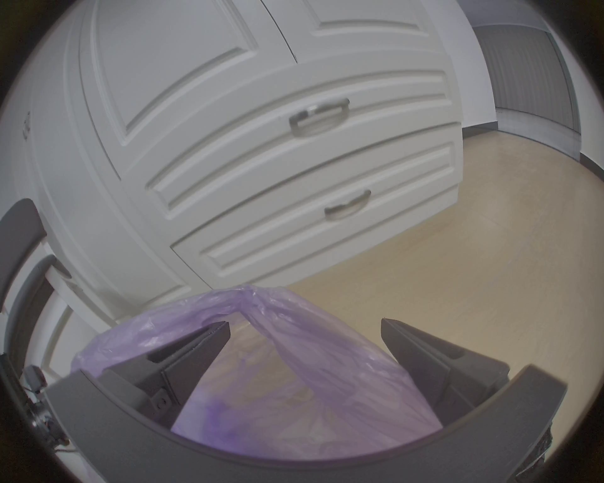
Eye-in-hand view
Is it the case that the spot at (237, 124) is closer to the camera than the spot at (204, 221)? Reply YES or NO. YES
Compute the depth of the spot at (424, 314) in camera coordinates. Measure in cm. 24.9 cm
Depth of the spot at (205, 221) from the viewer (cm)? 29.6 cm
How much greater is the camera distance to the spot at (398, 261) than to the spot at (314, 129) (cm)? 12.1 cm
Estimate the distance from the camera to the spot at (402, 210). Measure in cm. 37.2 cm
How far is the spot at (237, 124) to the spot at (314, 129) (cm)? 12.9 cm
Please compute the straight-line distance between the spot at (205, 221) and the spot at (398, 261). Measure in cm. 44.7 cm
